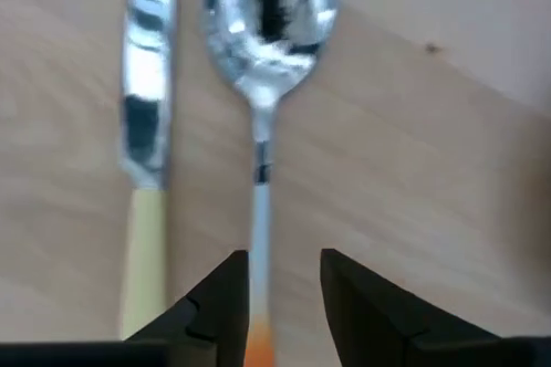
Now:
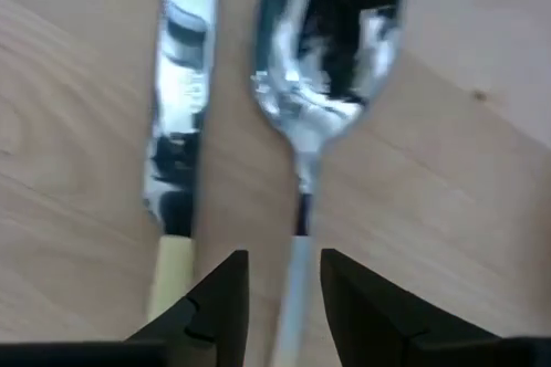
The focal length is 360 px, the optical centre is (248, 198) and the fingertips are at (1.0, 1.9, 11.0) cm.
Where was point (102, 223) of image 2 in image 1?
[84, 177]
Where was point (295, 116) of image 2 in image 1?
[245, 72]
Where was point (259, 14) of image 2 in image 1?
out of view
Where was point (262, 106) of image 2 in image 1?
[220, 68]
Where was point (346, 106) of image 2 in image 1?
[292, 60]
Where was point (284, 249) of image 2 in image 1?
[246, 198]
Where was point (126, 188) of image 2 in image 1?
[104, 146]
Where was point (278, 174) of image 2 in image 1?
[237, 128]
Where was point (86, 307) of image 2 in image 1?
[72, 255]
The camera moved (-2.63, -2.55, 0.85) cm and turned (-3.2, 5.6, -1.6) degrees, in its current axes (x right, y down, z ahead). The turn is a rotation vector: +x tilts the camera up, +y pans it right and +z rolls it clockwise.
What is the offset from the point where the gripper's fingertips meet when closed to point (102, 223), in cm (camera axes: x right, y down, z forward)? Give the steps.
Match in image 1: (84, 177)
Lens distortion: small
With the camera's turn undone = (84, 177) rotated by (3.2, -5.6, 1.6) degrees = (39, 150)
Parallax in y = 150 - 223 = -73 px
Pixels from centre = 150 - 198 = -48 px
Depth = (focal length * move down - pixels from centre * move ahead) / parallax = (360 * (-2.55) - (-48) * 0.85) / (-73) = (-918 - (-40.8)) / (-73) = -877.2 / (-73) = 12.0 cm
Right of the camera = (x - centre x) * depth / focal length = (102 - 248) * 12.0 / 360 = -4.9 cm
Down from the camera = (y - centre y) * depth / focal length = (223 - 198) * 12.0 / 360 = 0.8 cm
Offset = (right, down, depth) - fingertips = (-4.9, 0.8, 12.0) - (1.0, 1.9, 11.0) = (-5.9, -1.1, 1.0) cm
Between the fingers? no
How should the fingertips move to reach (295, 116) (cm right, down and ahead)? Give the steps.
Match in image 1: (245, 72)
Lens distortion: small
With the camera's turn undone = (245, 72) rotated by (3.2, -5.6, 1.6) degrees = (213, 48)
Parallax in x = 213 - 295 = -82 px
Pixels from centre = 213 - 248 = -35 px
Depth = (focal length * move right - pixels from centre * move ahead) / parallax = (360 * (-2.63) - (-35) * 0.85) / (-82) = (-946.8 - (-29.75)) / (-82) = -917.05 / (-82) = 11.2 cm
Right of the camera = (x - centre x) * depth / focal length = (295 - 248) * 11.2 / 360 = 1.5 cm
Down from the camera = (y - centre y) * depth / focal length = (116 - 198) * 11.2 / 360 = -2.6 cm
Offset = (right, down, depth) - fingertips = (1.5, -2.6, 11.2) - (1.0, 1.9, 11.0) = (0.5, -4.5, 0.2) cm
Between the fingers? no
